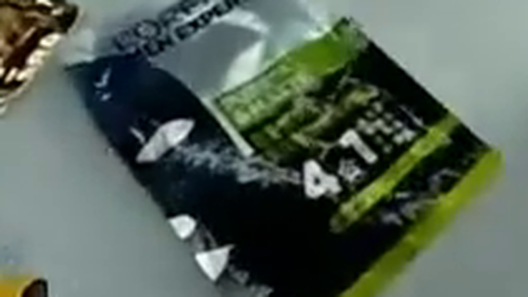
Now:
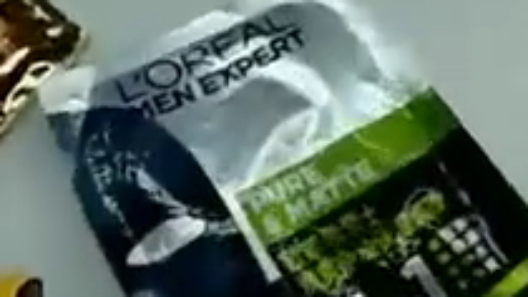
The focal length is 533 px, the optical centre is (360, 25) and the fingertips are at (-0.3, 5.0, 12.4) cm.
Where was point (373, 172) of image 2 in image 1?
[310, 78]
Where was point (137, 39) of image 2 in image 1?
[124, 7]
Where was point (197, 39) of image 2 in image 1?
[169, 3]
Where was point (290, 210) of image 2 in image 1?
[253, 107]
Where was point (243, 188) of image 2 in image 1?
[217, 96]
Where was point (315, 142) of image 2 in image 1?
[265, 61]
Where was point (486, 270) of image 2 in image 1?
[404, 138]
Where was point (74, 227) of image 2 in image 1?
[93, 145]
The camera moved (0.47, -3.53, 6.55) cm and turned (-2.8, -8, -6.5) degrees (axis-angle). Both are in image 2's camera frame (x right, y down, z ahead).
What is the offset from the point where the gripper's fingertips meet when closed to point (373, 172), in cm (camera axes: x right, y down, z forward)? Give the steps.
Same point in image 1: (310, 78)
Lens distortion: small
With the camera's turn undone = (310, 78) rotated by (2.8, 8, 6.5) degrees = (380, 50)
Disparity in y = 50 - 172 = -122 px
Pixels from centre = 50 - 25 = 25 px
Depth = (focal length · move down - pixels from centre · move ahead) / disparity = (533 · (-3.53) - 25 · 6.55) / (-122) = (-1881.49 - 163.75) / (-122) = -2045.24 / (-122) = 16.8 cm
Right of the camera = (x - centre x) · depth / focal length = (373 - 360) · 16.8 / 533 = 0.4 cm
Down from the camera = (y - centre y) · depth / focal length = (172 - 25) · 16.8 / 533 = 4.6 cm
From the fingertips = (right, down, depth) - fingertips = (0.4, 4.6, 16.8) - (-0.3, 5.0, 12.4) = (0.7, -0.4, 4.4) cm
Is that point where the fingertips would close? no
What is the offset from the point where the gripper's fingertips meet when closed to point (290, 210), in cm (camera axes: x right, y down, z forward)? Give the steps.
Same point in image 1: (253, 107)
Lens distortion: small
With the camera's turn undone = (253, 107) rotated by (2.8, 8, 6.5) degrees = (322, 71)
Disparity in y = 71 - 210 = -139 px
Pixels from centre = 71 - 25 = 46 px
Depth = (focal length · move down - pixels from centre · move ahead) / disparity = (533 · (-3.53) - 46 · 6.55) / (-139) = (-1881.49 - 301.3) / (-139) = -2182.79 / (-139) = 15.7 cm
Right of the camera ≈ -2.2 cm
Down from the camera ≈ 5.7 cm
From the fingertips = (right, down, depth) - fingertips = (-2.2, 5.7, 15.7) - (-0.3, 5.0, 12.4) = (-1.9, 0.7, 3.3) cm
Is that point where the fingertips would close? no
